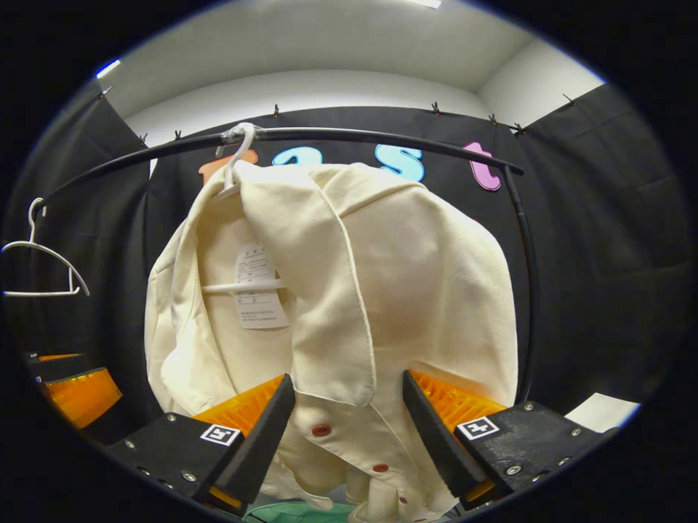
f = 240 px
Prompt: What depth would a depth sensor at the camera report for the spot at pixel [317, 153]?
Response: ~89.2cm

Prompt: I need the actual distance from the spot at pixel [410, 256] to the spot at pixel [262, 159], not the on-screen one.
Response: ~98.8cm

Prompt: Answer this for the image: the spot at pixel [478, 166] closer to the camera than the spot at pixel [410, 256]? (Y/N)
Response: N

Prompt: How far away from the viewer does the spot at pixel [455, 120] sit?
Response: ~96.6cm

Prompt: What depth would a depth sensor at the camera report for the spot at pixel [262, 159]?
Response: ~87.2cm

Prompt: Tell me the distance between the camera and the spot at pixel [186, 303].
Response: ~18.5cm

Prompt: Find the depth of the spot at pixel [396, 112].
Response: ~95.5cm

Prompt: Quick check: how far is the spot at pixel [478, 166] from the spot at pixel [186, 303]?
Response: ~120.5cm

